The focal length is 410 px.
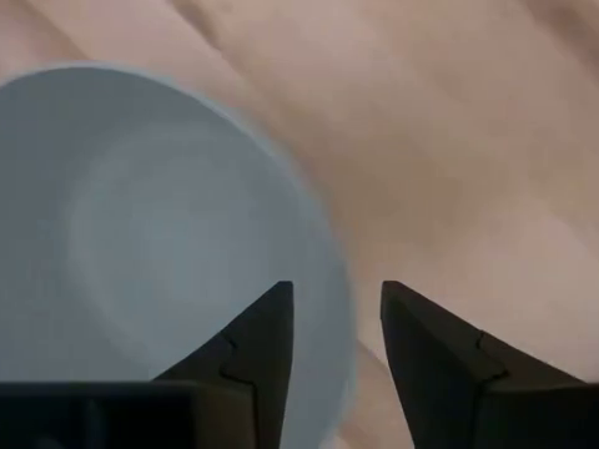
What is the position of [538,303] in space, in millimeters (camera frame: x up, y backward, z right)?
(-32, -158, 95)

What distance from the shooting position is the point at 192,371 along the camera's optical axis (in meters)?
0.061

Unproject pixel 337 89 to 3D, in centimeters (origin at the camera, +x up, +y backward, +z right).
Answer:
(5.2, -15.4, 1.5)

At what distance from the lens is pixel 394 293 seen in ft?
0.317

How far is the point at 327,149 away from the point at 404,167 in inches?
1.23

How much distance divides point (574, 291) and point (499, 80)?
0.086m

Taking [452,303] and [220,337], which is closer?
[220,337]

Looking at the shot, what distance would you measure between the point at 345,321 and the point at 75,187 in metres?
0.135

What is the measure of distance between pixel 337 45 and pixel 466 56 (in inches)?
1.81

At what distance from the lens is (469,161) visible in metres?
0.150

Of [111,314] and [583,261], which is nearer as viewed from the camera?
[583,261]

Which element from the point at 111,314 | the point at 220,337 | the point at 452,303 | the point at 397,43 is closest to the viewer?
the point at 220,337

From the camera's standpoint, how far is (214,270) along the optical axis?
7.45 inches

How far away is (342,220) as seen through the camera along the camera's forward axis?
0.168m

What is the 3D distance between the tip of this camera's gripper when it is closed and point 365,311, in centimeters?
7.2

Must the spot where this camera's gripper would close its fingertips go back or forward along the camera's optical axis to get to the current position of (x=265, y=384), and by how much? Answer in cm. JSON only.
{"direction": "back", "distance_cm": 4.4}

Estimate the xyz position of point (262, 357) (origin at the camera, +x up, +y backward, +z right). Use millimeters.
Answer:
(-22, -66, -6)

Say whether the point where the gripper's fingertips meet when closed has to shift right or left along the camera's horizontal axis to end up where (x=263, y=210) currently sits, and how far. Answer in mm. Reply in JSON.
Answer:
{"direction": "left", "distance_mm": 27}

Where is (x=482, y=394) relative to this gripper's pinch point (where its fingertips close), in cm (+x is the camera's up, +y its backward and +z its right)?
(-0.6, 5.0, 1.5)

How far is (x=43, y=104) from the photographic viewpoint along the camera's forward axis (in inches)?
5.52

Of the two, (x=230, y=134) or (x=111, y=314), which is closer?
(x=230, y=134)

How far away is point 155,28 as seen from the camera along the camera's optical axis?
0.540 feet

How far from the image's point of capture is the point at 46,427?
36 millimetres

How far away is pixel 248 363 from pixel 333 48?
0.125m

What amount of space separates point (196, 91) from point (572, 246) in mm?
159

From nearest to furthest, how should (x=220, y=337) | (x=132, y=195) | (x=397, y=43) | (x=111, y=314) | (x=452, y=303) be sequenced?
(x=220, y=337), (x=397, y=43), (x=452, y=303), (x=132, y=195), (x=111, y=314)

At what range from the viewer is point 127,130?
0.557 ft
